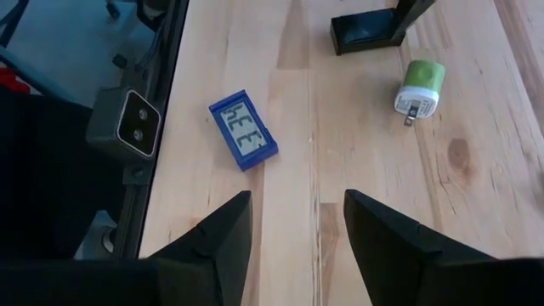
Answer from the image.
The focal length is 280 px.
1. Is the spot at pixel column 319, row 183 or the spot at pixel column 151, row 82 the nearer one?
spot at pixel column 319, row 183
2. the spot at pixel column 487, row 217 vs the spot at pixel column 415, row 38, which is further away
spot at pixel column 415, row 38
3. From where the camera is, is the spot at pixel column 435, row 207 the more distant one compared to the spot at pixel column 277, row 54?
No
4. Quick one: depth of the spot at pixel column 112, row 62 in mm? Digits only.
1394
